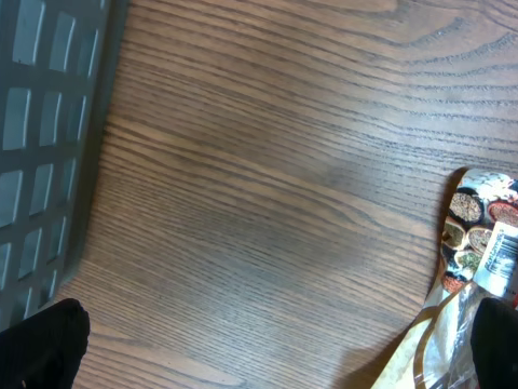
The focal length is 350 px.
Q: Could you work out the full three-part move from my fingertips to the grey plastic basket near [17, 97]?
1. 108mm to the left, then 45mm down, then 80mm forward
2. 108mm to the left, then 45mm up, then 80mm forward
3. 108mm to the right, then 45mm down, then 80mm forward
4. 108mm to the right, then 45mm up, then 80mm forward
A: 2
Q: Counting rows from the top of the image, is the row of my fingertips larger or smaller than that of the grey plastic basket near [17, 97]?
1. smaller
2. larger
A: 2
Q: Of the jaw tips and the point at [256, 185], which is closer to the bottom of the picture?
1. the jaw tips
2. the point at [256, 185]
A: 1
